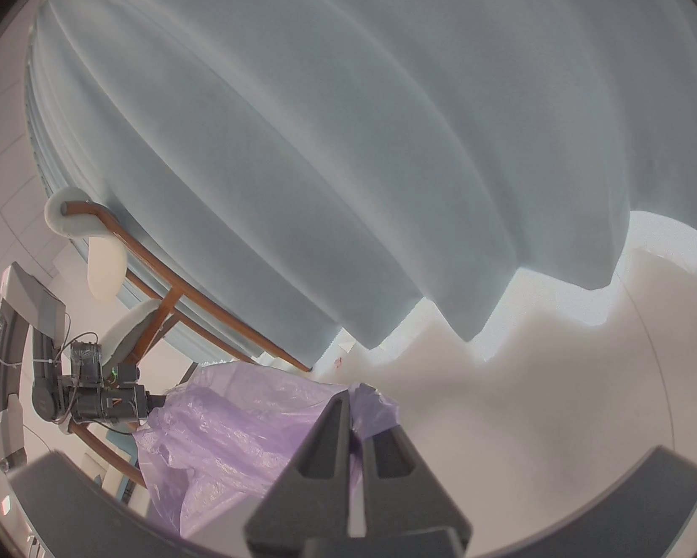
[request] What's the camera's distance to the point at (426, 408) (cm)?
[reply] Roughly 26.2 cm from the viewpoint.
[request] I need to know: is the point at (309, 118) over 28 cm from the camera?
[reply] no
[request] So how far away from us is the point at (441, 370) in this picture (cm)?
[reply] About 28.5 cm.
[request] Could you figure out which of the point at (537, 392) and the point at (413, 403) is farther away?
[reply] The point at (413, 403), it's more distant.
[request] Work out how far the point at (551, 260) is from the camera's viewpoint. I need it in cm.
[reply] That's 20.3 cm.
